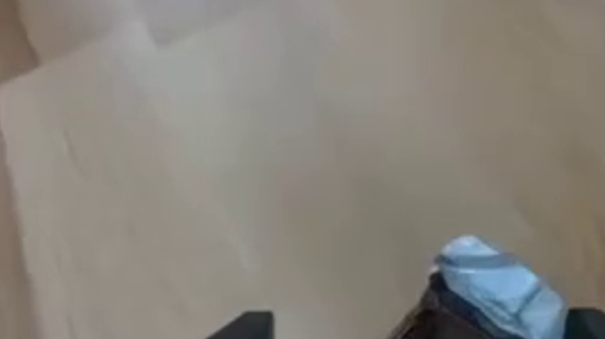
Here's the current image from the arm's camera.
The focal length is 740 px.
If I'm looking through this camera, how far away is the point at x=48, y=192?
0.147 m.
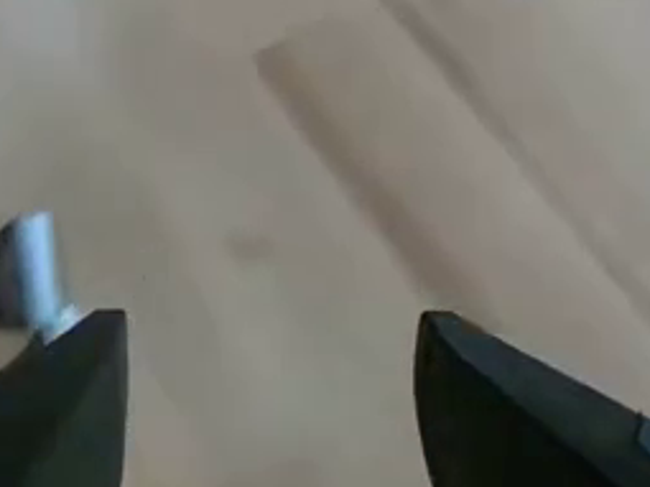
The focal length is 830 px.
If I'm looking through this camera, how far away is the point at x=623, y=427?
0.077 m.
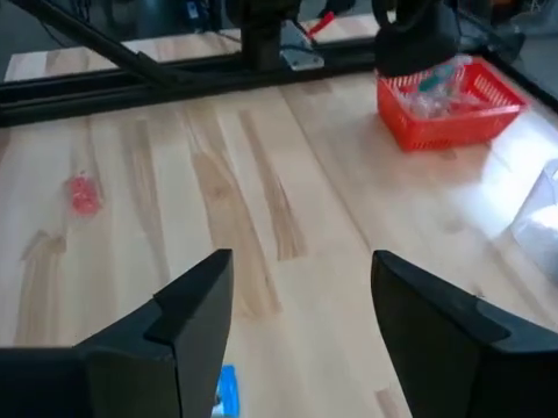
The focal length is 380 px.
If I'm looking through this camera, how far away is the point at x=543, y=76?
2.211 m.
